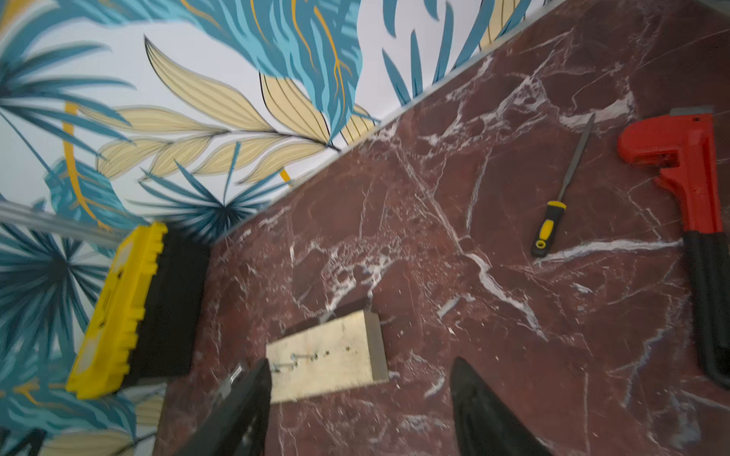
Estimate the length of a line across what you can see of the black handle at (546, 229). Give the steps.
Physical span ≈ 6.3 cm
Edges: (536, 257), (558, 201)
Span in the image = √((558 − 536)² + (257 − 201)²) = 60 px
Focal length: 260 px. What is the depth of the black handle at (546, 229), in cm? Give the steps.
Distance = focal length × physical span ÷ span in the image = 260 × 6.3 ÷ 60 = 27.3 cm
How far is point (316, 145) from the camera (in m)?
0.58
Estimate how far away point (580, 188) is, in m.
0.28
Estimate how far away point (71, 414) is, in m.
0.57
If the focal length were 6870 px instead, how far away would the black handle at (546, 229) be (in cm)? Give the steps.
Distance = focal length × physical span ÷ span in the image = 6870 × 6.3 ÷ 60 = 721.4 cm
